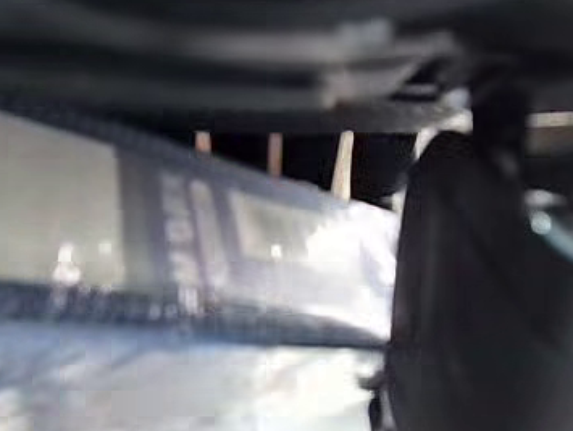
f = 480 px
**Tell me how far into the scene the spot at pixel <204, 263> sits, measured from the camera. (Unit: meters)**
Roughly 0.07 m

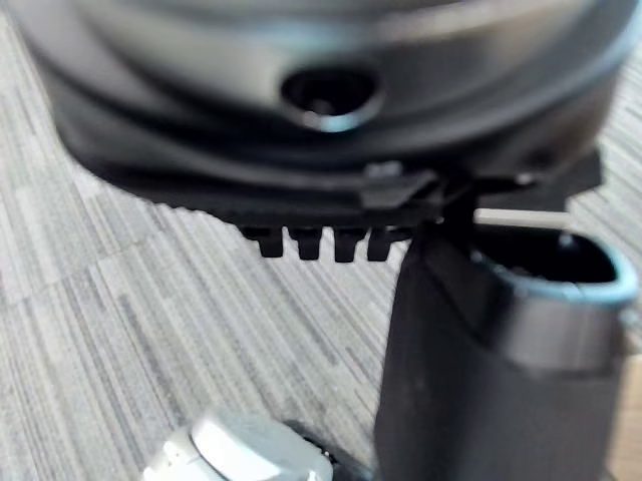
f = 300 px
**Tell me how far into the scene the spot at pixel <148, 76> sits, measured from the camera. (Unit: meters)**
Roughly 0.07 m

